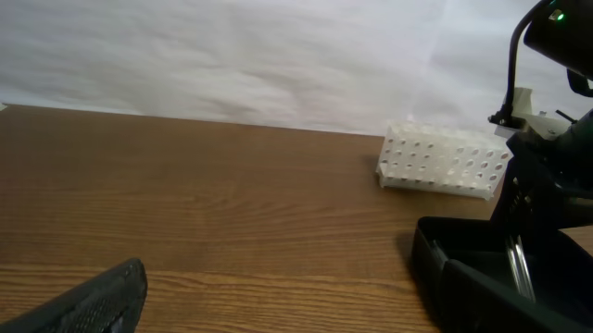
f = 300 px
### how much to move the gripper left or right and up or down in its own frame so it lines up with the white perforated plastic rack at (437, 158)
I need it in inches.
8.7 right, then 4.8 down

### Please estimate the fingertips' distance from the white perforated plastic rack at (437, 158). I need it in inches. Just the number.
17.3

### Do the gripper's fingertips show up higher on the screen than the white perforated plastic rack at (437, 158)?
no

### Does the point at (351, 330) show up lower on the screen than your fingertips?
yes

